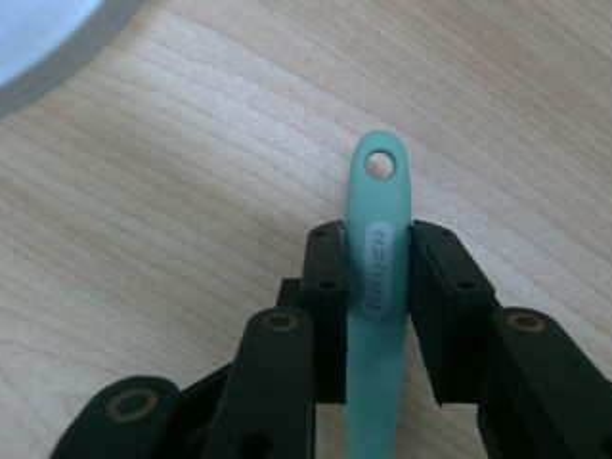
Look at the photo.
distance from the surface at (224, 352) to the surface at (251, 56) = 91 mm
measured depth of the surface at (435, 341) = 79 mm
3D dist the surface at (435, 341) to the surface at (234, 343) = 69 mm
